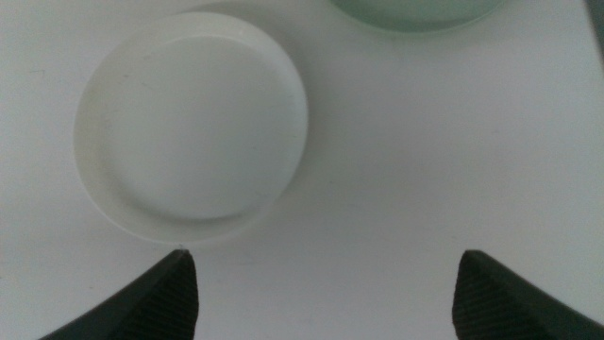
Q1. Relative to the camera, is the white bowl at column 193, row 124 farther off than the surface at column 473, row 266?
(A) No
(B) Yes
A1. B

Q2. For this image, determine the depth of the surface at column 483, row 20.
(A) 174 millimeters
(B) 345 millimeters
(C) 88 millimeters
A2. B

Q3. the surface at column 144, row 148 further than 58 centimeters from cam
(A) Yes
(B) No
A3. B

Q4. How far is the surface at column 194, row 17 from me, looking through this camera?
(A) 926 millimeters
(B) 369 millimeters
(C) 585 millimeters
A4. B

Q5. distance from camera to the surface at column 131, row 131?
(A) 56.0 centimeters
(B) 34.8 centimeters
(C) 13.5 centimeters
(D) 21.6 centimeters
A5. B

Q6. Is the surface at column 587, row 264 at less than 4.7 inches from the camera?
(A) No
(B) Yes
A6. A

